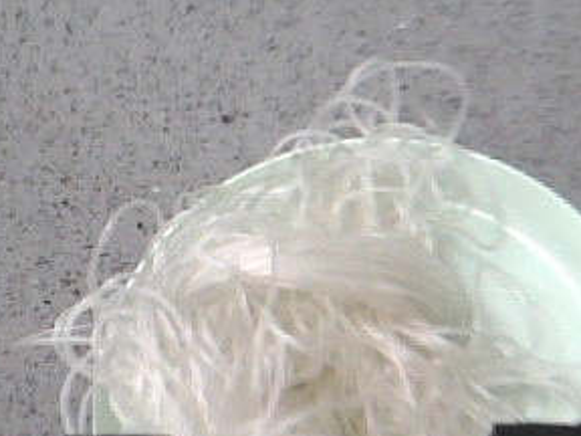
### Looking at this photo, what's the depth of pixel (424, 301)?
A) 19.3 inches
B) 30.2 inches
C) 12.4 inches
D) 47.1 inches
C

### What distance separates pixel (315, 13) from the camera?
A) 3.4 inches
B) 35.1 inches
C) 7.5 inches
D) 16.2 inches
D

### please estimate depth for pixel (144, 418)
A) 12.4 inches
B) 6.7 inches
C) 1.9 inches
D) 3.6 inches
A

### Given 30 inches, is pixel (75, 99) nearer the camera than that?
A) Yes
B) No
A

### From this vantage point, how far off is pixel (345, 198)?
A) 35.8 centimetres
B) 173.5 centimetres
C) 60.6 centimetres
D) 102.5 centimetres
A

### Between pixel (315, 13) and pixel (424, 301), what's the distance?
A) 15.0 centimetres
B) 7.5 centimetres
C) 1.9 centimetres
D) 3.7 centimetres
A

